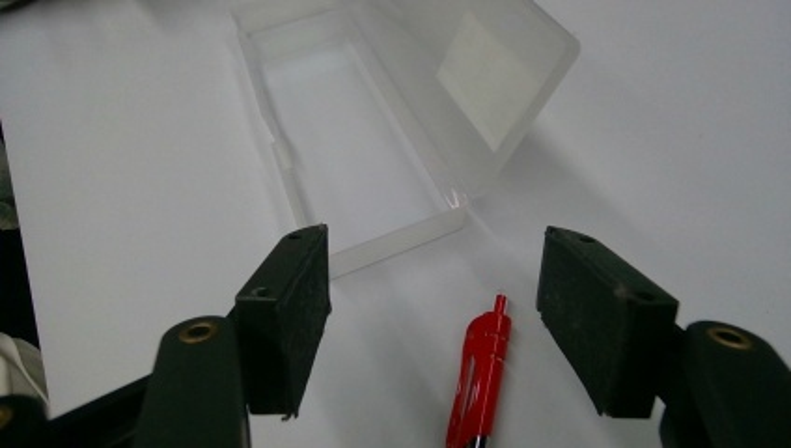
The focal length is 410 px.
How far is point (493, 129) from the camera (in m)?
0.163
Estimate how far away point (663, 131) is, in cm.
21.0
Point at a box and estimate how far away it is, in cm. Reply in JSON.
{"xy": [405, 86], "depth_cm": 24.4}
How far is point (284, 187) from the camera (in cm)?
21.0
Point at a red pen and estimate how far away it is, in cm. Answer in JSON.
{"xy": [471, 424], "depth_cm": 13.5}
